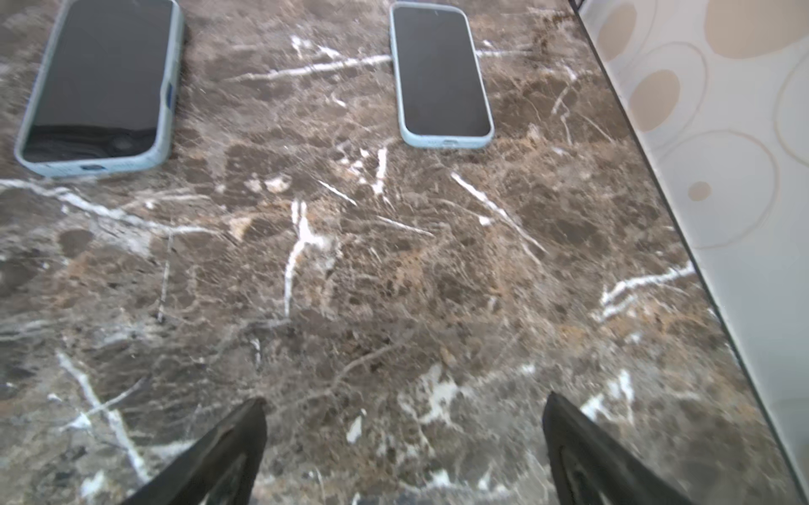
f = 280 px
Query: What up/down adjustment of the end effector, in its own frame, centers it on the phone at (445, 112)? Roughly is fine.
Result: 8 centimeters up.
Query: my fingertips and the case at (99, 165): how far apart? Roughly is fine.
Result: 22 centimeters.
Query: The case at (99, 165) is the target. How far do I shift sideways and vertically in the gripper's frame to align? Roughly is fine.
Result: 18 centimeters left, 5 centimeters up.
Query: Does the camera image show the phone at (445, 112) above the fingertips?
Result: Yes.
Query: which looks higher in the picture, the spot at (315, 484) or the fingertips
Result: The fingertips.
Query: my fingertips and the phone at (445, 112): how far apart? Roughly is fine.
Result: 20 centimeters.
